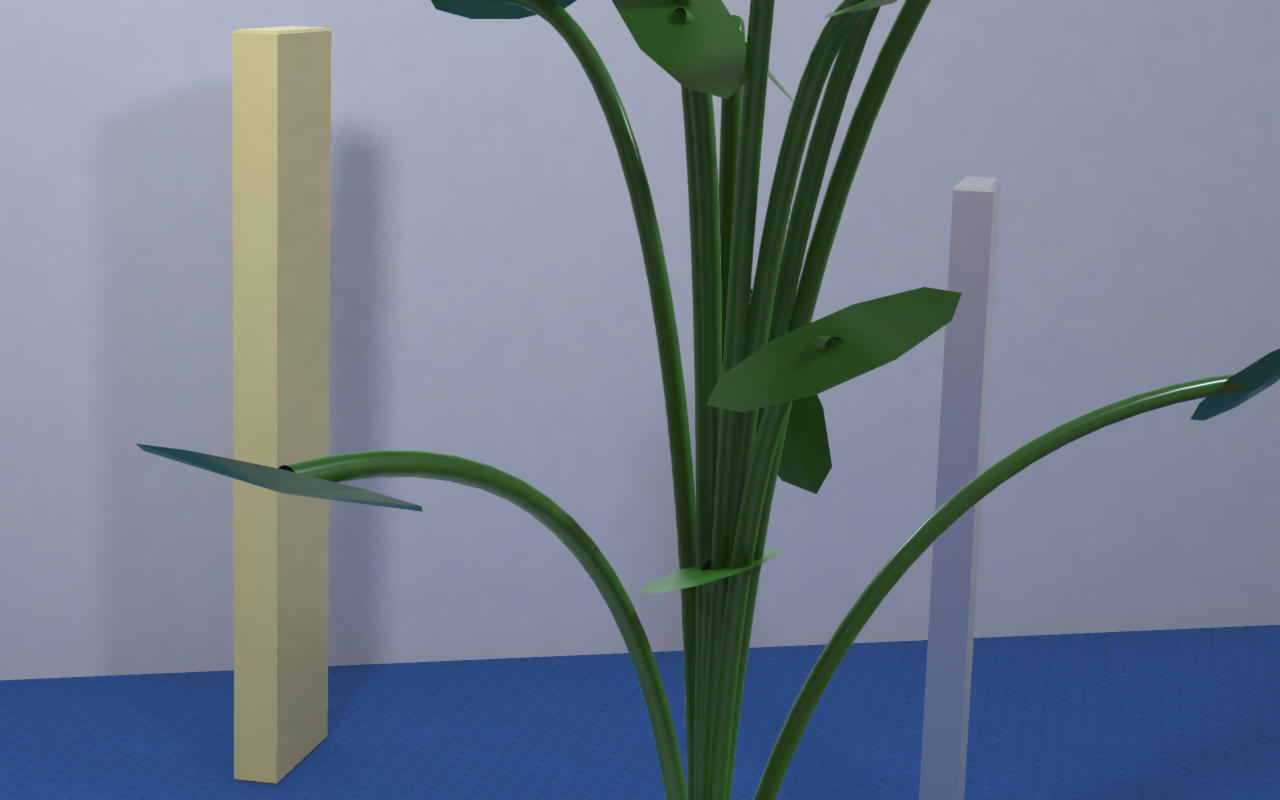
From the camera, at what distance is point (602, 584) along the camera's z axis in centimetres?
38.8

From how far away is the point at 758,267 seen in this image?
0.398 m

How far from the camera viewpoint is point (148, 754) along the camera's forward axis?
3081 mm

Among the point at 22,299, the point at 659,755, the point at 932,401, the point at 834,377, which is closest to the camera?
the point at 834,377

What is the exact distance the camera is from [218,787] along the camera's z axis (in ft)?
9.738

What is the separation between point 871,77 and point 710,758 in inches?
5.00

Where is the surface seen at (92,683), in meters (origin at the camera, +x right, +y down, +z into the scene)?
(-0.798, 0.413, 3.368)

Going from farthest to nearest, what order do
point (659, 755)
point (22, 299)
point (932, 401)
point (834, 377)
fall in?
point (932, 401), point (22, 299), point (659, 755), point (834, 377)

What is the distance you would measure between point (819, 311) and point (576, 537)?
10.514ft

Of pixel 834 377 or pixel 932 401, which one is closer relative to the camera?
pixel 834 377

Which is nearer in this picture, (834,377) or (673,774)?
(834,377)

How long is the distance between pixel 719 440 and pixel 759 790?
0.073 metres

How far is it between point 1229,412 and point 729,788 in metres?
3.471

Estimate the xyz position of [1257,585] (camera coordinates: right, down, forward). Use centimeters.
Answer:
(102.6, 30.8, 384.2)

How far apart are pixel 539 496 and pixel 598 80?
0.101 m

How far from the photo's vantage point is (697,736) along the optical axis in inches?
16.79

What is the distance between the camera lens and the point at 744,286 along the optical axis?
398 millimetres

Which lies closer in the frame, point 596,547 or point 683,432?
point 596,547

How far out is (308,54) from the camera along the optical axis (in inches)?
114.51

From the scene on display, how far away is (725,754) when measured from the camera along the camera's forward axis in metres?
0.424

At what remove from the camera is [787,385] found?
374 mm

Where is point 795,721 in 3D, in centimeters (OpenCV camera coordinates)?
(2.9, 6.1, 43.7)

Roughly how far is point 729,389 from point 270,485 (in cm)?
9.4
